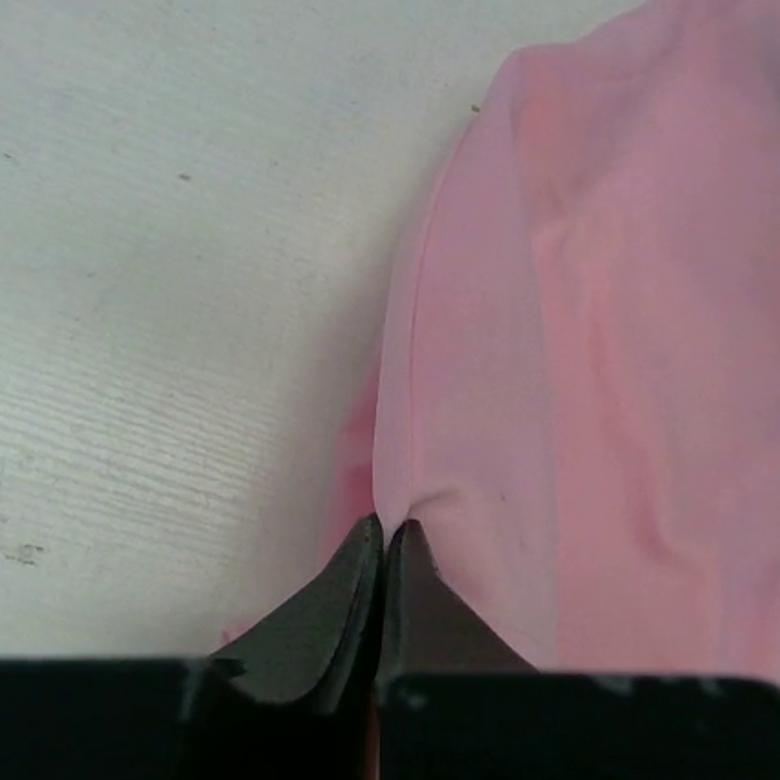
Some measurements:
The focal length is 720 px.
required lateral move for the pink cloth located at [683, 408]: right
the pink cloth located at [683, 408] ahead of fingertips along the approach axis: 0.126 metres
